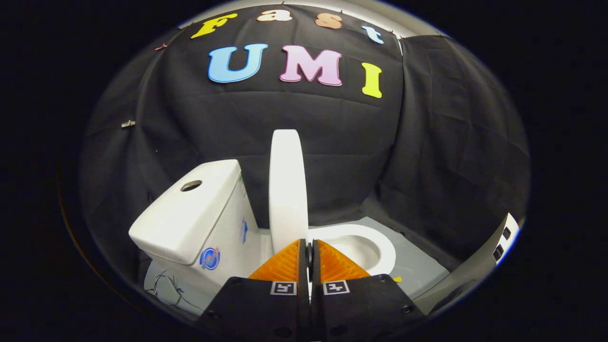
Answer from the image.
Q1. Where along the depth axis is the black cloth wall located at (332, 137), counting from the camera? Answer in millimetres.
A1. 851 mm

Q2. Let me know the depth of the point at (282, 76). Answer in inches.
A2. 24 in

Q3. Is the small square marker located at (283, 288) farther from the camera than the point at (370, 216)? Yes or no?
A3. no

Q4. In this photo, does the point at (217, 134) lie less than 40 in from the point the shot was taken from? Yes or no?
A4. yes

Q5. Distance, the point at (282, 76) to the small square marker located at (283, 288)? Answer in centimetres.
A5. 87 cm

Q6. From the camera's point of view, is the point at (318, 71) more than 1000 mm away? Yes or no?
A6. no

